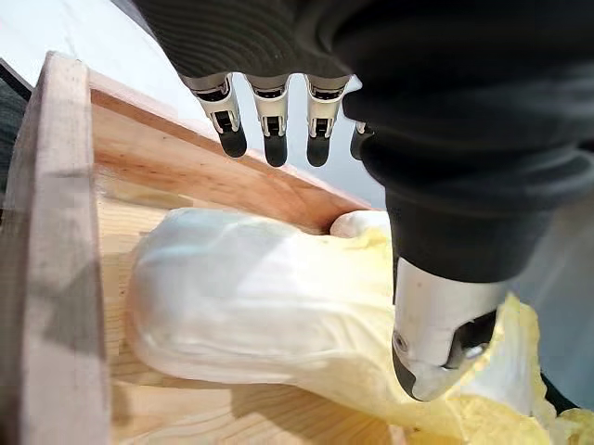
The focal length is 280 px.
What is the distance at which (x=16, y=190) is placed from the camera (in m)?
0.118

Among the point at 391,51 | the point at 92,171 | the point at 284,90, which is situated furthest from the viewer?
the point at 284,90

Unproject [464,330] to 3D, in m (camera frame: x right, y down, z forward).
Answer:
(0.043, 0.027, 0.076)

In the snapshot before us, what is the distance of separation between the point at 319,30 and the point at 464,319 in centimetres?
7.8

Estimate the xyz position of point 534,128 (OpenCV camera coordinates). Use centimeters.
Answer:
(4.0, -1.8, 4.9)

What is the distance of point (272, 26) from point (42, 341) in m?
0.101

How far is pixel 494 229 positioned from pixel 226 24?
0.077 m

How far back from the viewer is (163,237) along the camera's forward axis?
137 millimetres

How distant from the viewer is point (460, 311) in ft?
0.237

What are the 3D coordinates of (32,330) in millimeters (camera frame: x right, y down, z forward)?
(-74, 27, 76)

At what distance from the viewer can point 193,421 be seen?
14.2 cm

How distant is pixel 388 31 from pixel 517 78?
0.024m

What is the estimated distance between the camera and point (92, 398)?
0.074 m

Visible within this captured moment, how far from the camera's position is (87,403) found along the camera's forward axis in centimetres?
7.3

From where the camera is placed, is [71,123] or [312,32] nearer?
[312,32]

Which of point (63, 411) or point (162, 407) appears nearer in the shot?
point (63, 411)

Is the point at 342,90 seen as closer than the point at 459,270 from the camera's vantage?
No

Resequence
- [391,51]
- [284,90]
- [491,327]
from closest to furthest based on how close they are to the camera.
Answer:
1. [391,51]
2. [491,327]
3. [284,90]

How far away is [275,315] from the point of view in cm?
14.1

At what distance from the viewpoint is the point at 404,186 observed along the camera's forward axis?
64mm

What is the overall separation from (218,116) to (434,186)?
11.8 centimetres

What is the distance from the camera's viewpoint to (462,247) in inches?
2.43

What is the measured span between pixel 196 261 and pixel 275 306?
4.4cm
